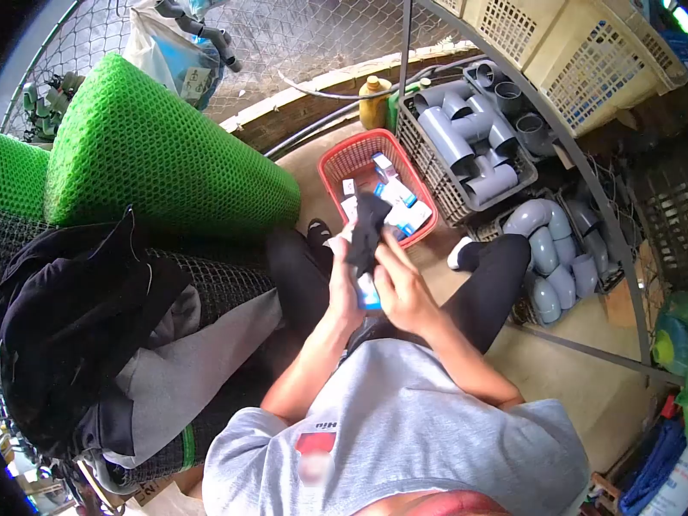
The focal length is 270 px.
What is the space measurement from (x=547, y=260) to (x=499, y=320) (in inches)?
16.71

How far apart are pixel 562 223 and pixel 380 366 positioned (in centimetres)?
86.5

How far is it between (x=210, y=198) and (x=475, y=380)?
0.77 metres

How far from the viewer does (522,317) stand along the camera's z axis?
34.41 inches

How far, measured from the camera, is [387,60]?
993 millimetres

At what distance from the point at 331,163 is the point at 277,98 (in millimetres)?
445

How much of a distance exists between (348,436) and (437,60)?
4.707 ft

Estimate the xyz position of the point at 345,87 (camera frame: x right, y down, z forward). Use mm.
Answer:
(-6, -788, 1046)

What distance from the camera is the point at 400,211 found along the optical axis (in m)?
0.93

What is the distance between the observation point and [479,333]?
563 millimetres

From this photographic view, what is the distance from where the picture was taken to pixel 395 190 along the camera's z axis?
0.99 metres

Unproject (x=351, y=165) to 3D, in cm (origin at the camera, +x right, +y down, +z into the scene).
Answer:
(3.1, -40.7, 112.0)

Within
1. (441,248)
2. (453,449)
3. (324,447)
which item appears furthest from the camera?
(441,248)

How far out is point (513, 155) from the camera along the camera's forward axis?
0.76m

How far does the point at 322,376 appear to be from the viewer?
1.313ft

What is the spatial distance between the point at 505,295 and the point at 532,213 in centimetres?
40.3

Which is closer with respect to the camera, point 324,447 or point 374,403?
point 324,447

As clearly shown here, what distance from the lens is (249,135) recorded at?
1144 millimetres

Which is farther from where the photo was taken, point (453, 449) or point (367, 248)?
point (367, 248)

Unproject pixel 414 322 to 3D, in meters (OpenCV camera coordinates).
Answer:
(0.099, 0.092, 0.357)

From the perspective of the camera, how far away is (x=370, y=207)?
38.1 cm

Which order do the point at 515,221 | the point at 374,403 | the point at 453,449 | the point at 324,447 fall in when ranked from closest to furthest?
the point at 453,449
the point at 324,447
the point at 374,403
the point at 515,221
